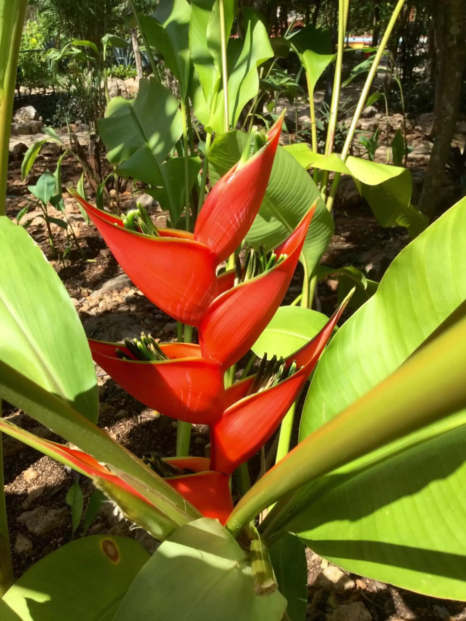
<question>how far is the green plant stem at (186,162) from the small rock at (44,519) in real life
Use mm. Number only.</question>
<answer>508</answer>
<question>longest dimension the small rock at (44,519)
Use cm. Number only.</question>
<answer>6.4</answer>
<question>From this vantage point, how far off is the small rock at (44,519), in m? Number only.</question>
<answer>0.729</answer>
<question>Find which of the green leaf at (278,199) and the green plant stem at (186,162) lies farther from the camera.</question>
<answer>green plant stem</answer>
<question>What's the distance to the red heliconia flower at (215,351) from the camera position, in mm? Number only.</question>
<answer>408</answer>
